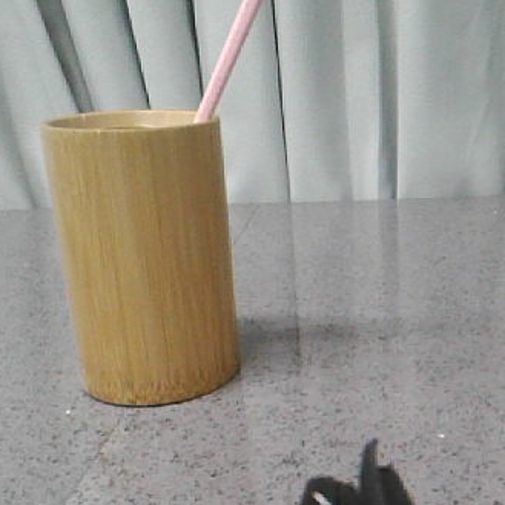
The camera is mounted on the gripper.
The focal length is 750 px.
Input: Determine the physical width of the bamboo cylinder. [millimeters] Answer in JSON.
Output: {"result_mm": 77}
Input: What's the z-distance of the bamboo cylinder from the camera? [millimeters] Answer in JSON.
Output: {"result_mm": 340}
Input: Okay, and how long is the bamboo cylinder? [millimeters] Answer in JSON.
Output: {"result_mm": 151}
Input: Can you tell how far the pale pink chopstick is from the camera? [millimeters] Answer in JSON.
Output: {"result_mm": 342}
